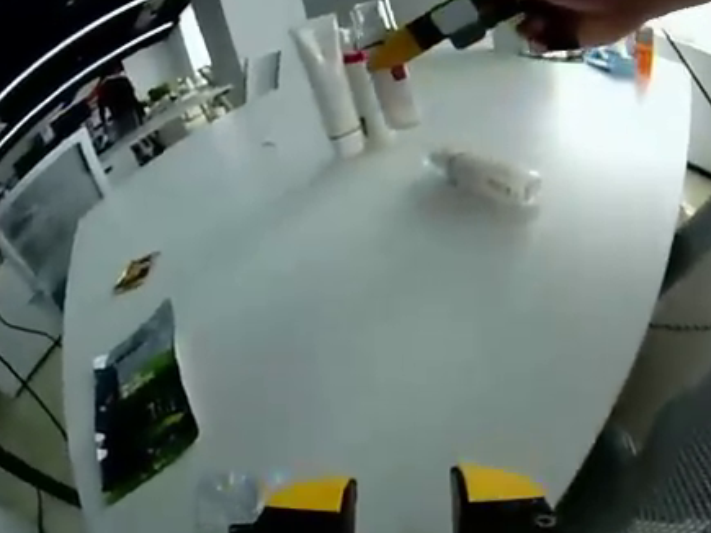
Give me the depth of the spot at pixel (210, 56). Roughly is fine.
Around 252 cm

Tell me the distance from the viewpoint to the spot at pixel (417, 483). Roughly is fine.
Around 14 cm

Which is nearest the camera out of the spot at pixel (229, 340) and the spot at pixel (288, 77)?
The spot at pixel (229, 340)

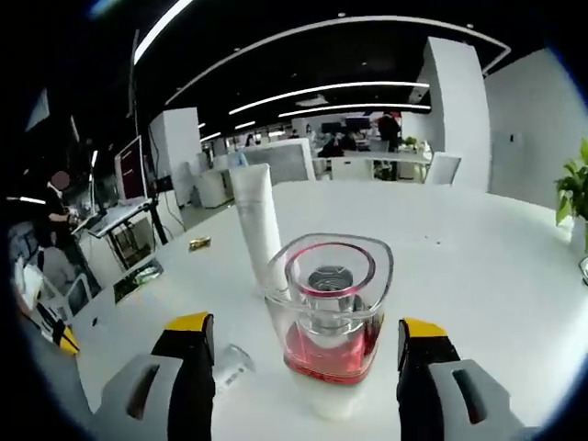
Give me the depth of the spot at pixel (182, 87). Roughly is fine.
Around 252 cm

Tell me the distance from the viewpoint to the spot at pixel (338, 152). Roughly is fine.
Around 224 cm

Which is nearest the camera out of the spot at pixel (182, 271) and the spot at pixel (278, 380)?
The spot at pixel (278, 380)

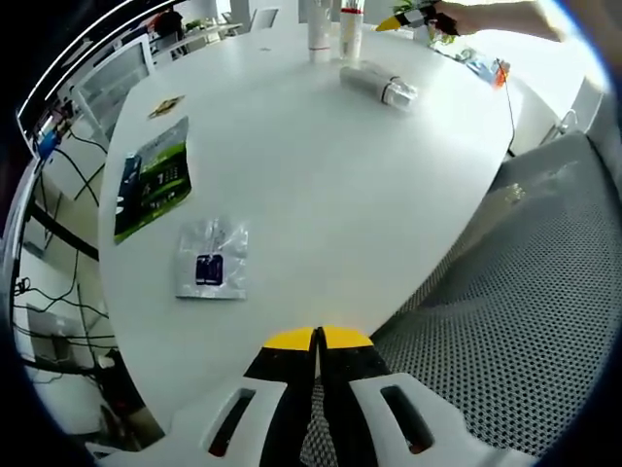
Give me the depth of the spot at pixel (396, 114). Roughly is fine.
Around 22 cm

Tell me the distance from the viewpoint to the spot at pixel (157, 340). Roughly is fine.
Around 11 cm

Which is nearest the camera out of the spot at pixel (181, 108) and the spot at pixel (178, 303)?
The spot at pixel (178, 303)

